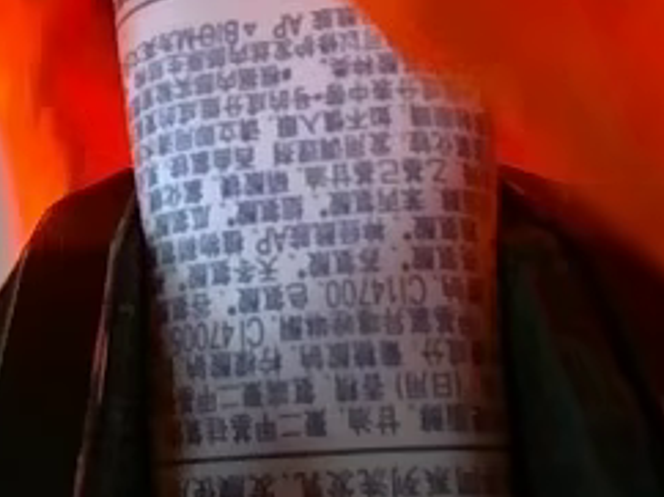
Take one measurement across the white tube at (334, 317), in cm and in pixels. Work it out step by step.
Real span ≈ 2.4 cm
Edge pixels: (157, 327), (494, 309)
Span in pixels = √((494 - 157)² + (327 - 309)²) = 337 px
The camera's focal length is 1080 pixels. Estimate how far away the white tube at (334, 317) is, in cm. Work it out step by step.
Depth = focal length · real span / span in pixels = 1080 · 2.4 / 337 = 7.7 cm
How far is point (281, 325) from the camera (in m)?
0.07
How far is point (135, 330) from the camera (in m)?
0.08
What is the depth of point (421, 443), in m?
0.07
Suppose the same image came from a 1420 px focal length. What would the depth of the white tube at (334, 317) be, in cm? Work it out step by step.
Depth = focal length · real span / span in pixels = 1420 · 2.4 / 337 = 10.1 cm
